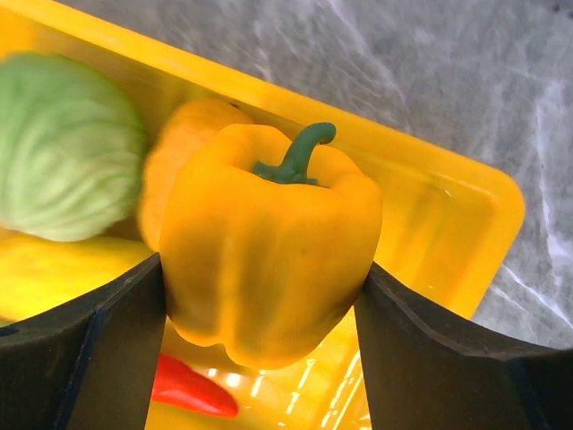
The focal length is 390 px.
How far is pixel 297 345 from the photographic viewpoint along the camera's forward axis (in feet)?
0.409

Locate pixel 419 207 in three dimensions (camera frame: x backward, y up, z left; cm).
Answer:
(-22.7, 0.4, -7.7)

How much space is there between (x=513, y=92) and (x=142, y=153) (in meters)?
0.203

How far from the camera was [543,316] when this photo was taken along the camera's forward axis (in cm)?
22.8

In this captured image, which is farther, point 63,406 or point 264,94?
point 264,94

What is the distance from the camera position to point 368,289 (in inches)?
4.73

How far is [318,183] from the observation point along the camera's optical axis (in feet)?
0.415

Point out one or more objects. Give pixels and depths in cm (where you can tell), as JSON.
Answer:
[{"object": "yellow pepper", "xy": [267, 233], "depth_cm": 10.5}, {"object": "yellow tray", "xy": [464, 206]}]

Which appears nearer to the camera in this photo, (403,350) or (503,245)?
(403,350)

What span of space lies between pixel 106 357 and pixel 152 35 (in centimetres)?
21.5

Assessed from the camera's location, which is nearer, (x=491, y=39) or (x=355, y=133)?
(x=355, y=133)

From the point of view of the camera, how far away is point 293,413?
0.265 metres

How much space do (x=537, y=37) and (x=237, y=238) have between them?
0.204m

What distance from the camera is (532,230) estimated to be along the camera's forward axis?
22.2cm

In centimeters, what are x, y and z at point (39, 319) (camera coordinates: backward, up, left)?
(-8.4, -2.3, 5.5)

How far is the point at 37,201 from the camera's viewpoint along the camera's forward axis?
18.2 centimetres

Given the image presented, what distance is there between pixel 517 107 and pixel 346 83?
0.094 meters

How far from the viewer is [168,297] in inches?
5.04
